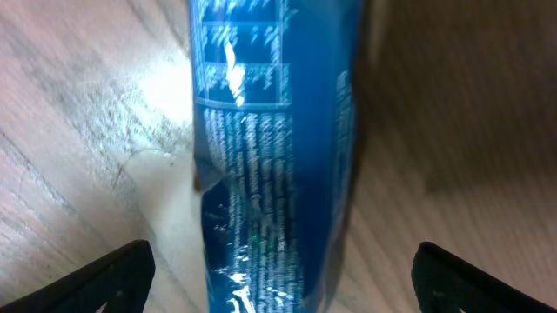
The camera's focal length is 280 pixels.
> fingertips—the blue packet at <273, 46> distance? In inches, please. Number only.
2.7
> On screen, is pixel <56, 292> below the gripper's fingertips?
yes
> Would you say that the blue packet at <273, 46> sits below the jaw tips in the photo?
no
